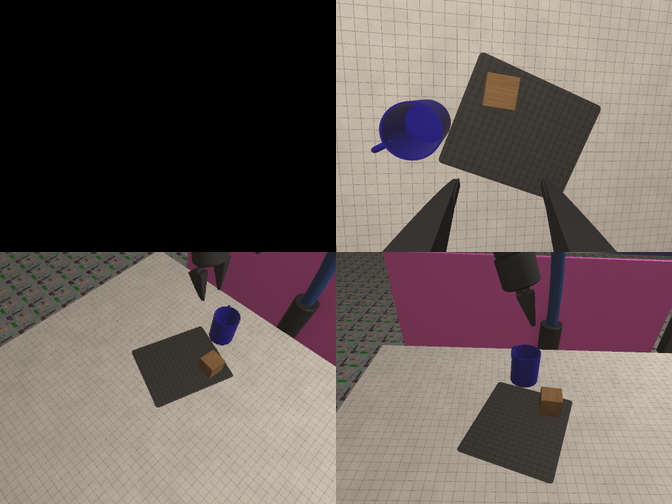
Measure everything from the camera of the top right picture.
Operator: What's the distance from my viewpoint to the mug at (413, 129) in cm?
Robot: 36.7
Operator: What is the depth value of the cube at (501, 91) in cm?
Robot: 32.9
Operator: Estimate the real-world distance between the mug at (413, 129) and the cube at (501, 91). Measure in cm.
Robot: 17.4
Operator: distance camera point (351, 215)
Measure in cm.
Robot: 38.0
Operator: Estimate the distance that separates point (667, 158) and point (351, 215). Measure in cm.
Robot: 66.7
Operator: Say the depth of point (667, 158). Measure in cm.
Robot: 45.8
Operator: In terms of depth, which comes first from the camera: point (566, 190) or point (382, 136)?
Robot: point (382, 136)
